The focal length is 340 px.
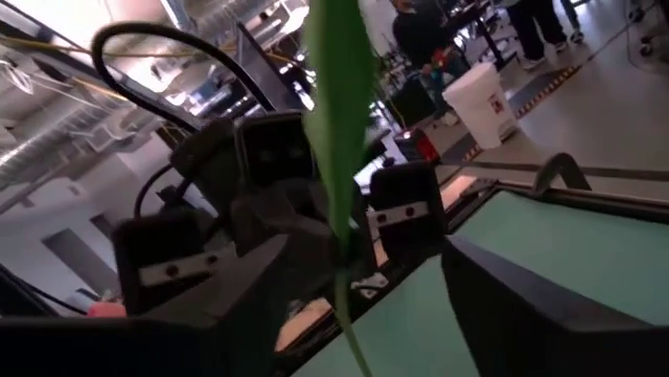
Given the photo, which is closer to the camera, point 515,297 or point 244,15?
point 515,297

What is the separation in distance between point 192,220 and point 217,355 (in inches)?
5.26

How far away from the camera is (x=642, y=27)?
2.83 meters

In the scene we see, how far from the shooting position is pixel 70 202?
4.89 metres

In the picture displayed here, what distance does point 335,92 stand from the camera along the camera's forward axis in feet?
0.27

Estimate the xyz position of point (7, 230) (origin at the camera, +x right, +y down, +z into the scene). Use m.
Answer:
(-4.174, 0.524, 4.253)

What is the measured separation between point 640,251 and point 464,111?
2532 mm

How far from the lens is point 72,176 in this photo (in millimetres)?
4973

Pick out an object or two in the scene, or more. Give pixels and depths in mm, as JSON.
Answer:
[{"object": "leaf", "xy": [337, 126], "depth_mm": 87}]

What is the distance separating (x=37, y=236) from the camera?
4489 millimetres

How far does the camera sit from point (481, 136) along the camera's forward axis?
9.206 ft

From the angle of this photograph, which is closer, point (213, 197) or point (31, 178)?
point (213, 197)

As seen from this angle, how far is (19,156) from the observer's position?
3.74 meters

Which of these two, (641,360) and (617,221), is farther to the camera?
(617,221)

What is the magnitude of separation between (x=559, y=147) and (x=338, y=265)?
8.405 feet

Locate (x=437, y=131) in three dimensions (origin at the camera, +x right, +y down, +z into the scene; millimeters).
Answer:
(1118, -649, 3802)

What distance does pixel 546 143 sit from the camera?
232.9 centimetres

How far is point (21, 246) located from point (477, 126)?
5540 mm
